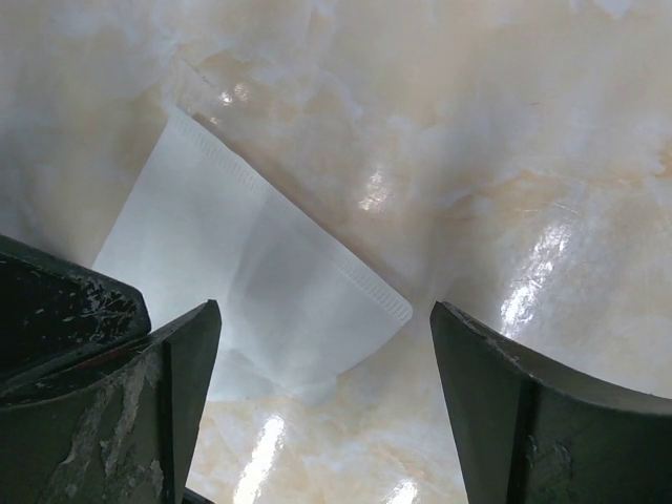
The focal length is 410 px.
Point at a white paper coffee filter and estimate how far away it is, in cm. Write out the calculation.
Location: (204, 230)
Endpoints: (129, 196), (337, 374)
Apparent size = √((337 - 129)² + (374 - 196)²) = 274 px
Real size ≈ 11.1 cm
Depth = focal length × real size / apparent size = 410 × 11.1 / 274 = 16.6 cm
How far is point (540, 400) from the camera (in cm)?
7.4
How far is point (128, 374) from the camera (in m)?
0.083
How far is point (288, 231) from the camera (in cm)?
15.7
